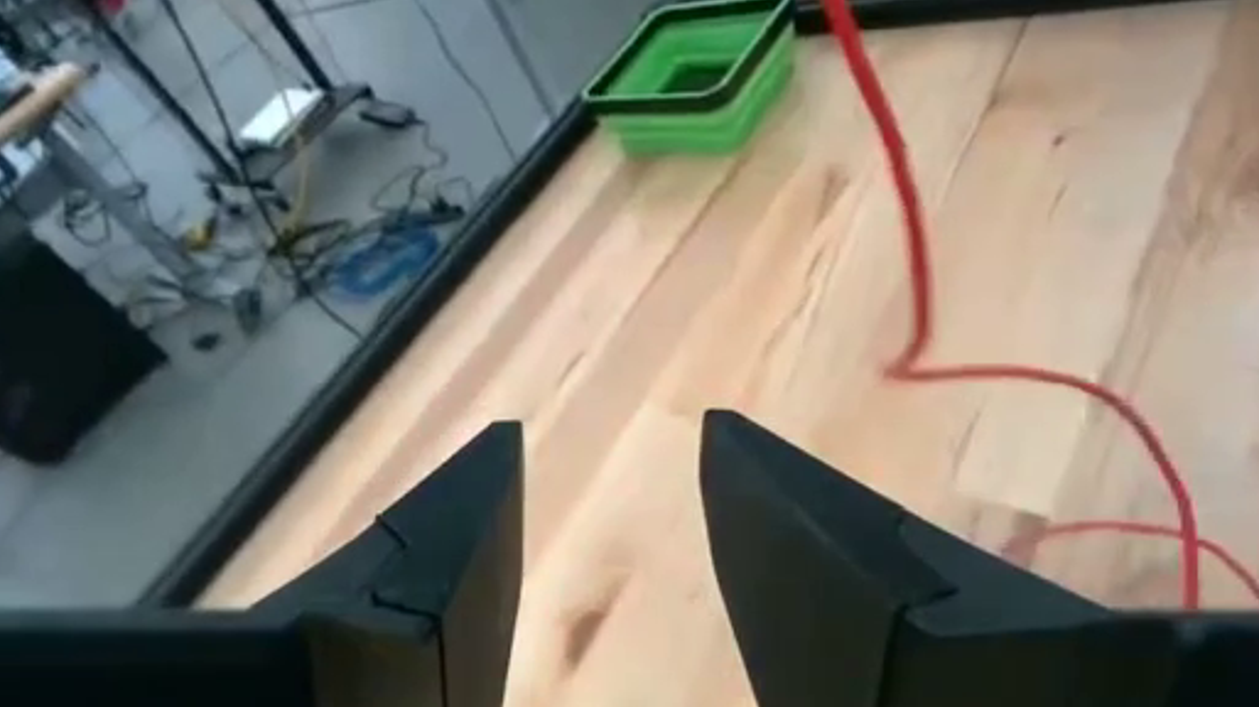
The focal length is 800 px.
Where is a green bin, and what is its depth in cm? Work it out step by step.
Pixel: (695, 60)
Opposite edges: (602, 72), (791, 72)
Span in the image = 791 - 602 = 189 px
Actual span ≈ 12.8 cm
Depth = focal length × actual span / span in the image = 800 × 12.8 / 189 = 54.2 cm
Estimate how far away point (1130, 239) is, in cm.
33.5
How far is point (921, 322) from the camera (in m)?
0.353
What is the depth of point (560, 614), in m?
0.334
